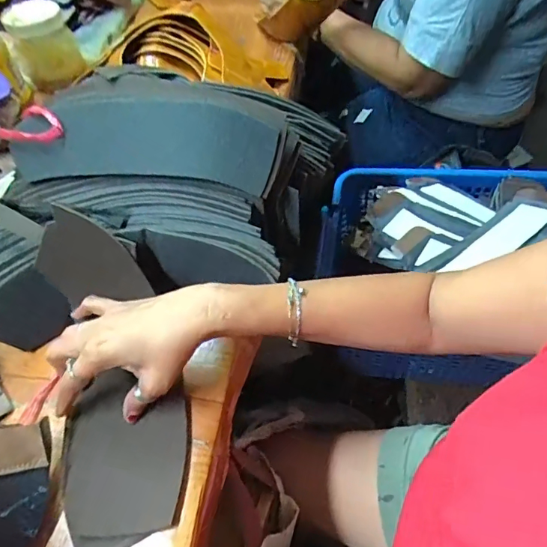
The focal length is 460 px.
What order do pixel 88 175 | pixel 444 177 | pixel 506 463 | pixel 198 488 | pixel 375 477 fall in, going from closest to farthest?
pixel 506 463 < pixel 198 488 < pixel 88 175 < pixel 375 477 < pixel 444 177

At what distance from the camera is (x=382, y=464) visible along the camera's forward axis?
565mm

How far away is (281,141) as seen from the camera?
1.523ft

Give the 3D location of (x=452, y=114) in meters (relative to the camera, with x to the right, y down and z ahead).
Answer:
(0.308, -0.274, 0.774)

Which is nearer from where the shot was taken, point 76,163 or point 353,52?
point 76,163

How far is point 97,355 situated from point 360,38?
1.987 feet

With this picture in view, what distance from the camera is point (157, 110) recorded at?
1.583ft

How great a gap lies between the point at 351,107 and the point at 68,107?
58.9 cm

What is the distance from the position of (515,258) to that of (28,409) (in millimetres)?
438

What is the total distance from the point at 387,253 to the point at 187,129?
0.30 m

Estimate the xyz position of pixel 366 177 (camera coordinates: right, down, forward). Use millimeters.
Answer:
(150, -153, 730)

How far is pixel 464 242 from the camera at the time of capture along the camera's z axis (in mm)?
569

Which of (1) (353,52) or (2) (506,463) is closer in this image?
(2) (506,463)

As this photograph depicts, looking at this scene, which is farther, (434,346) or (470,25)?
(470,25)

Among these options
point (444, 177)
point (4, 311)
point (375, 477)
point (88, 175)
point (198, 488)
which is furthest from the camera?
point (444, 177)

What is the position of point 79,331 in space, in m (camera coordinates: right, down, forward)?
(-0.166, 0.050, 0.409)

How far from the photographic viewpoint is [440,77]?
65.5cm

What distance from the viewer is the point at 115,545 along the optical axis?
0.37m

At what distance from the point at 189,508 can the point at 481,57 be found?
689mm

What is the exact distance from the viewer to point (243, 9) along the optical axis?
85.2 centimetres

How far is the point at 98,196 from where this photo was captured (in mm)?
480

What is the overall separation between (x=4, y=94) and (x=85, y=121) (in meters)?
0.22

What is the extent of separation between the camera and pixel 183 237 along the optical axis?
433 millimetres
